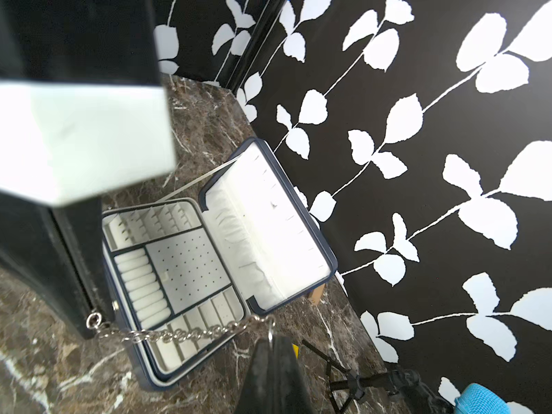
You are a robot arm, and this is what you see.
the point at [533, 146]-the point at [10, 228] closer to camera: the point at [10, 228]
distance camera to the point at [83, 272]: 9 cm
dist the point at [508, 326] to the point at [10, 228]: 70 cm
the point at [540, 91] range from camera: 40 cm
depth at the point at [386, 235]: 59 cm
